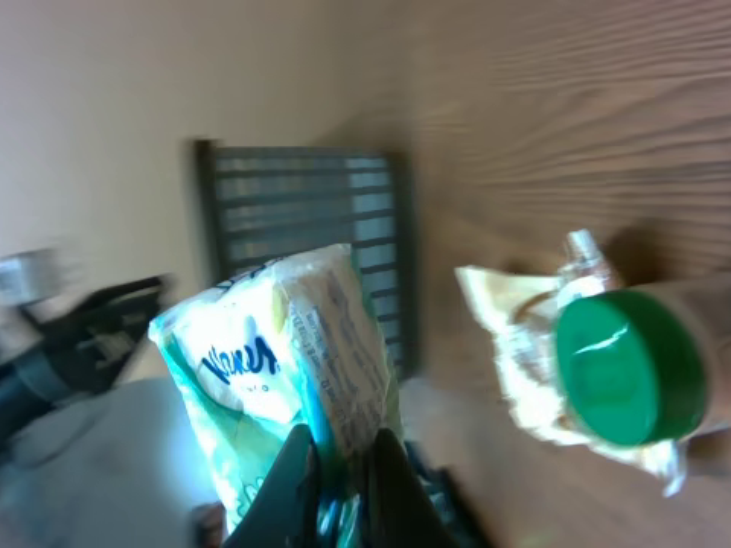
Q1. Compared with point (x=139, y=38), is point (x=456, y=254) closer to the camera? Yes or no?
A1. yes

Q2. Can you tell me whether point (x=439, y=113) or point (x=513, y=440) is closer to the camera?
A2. point (x=513, y=440)

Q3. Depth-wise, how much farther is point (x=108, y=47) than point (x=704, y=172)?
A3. 55.9 cm

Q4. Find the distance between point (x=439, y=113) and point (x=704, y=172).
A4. 34.2 cm

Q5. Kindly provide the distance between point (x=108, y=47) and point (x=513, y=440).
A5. 84.6 cm

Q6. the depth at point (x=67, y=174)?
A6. 81.9 cm

